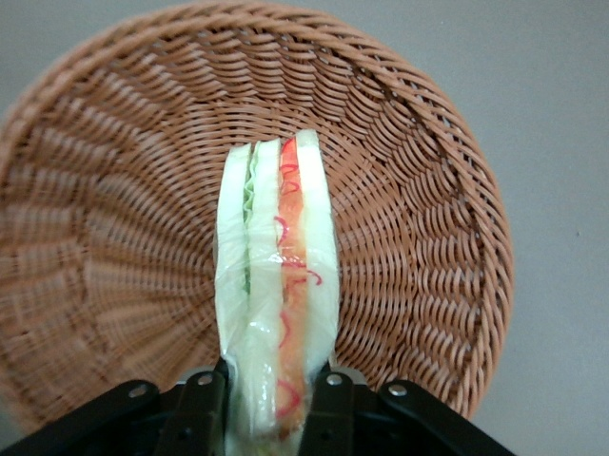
**Question:** What is the distance between the camera and the wrapped sandwich at x=276, y=285?
1. 0.07 m
2. 0.14 m
**Answer:** 2.

**Question:** From the camera, how far is pixel x=234, y=430?
1. 0.12 m
2. 0.08 m
**Answer:** 1.

**Question:** Compute the depth of the basket weave at x=114, y=237 in camera coordinates.
1. 0.23 m
2. 0.38 m
**Answer:** 1.

**Question:** Report the point-to-point distance between the basket weave at x=114, y=237 and the wrapped sandwich at x=276, y=285.
1. 0.14 m
2. 0.31 m
3. 0.66 m
**Answer:** 1.

**Question:** So how far away from us is pixel x=538, y=49 in this picture?
1. 0.16 m
2. 0.33 m
3. 0.23 m
**Answer:** 3.

